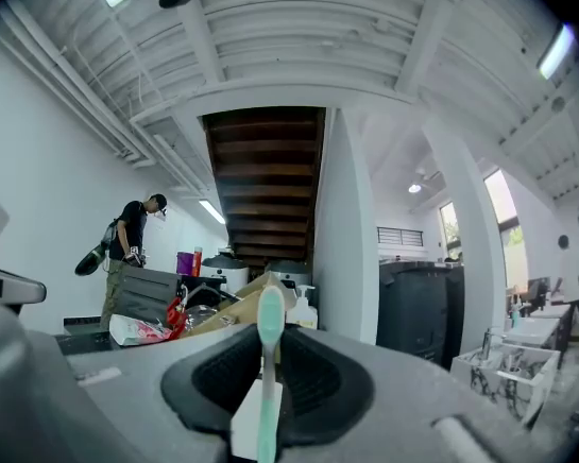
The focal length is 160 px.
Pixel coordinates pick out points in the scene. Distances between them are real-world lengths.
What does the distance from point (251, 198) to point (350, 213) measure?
1447mm

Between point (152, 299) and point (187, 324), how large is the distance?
35.4cm

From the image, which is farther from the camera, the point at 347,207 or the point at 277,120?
the point at 277,120

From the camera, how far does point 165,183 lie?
8.133 ft

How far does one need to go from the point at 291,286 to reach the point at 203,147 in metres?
2.00

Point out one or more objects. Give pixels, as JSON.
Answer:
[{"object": "toothbrush", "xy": [268, 396]}]

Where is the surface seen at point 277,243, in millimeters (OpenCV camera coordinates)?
(-192, 202, 2638)

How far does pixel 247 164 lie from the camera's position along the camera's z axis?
1.94 meters

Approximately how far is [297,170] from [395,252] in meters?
5.08

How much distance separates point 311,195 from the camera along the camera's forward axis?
82.09 inches

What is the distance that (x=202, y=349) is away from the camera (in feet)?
0.18

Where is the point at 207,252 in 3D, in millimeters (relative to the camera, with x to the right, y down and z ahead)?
(-2324, 576, 4167)

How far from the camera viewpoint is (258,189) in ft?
6.86

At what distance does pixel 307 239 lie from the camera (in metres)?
2.57

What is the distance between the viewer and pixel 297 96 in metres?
1.22

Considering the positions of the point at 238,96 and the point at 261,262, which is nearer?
the point at 238,96

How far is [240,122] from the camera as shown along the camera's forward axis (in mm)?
1551

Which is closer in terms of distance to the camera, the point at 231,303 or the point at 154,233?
the point at 231,303
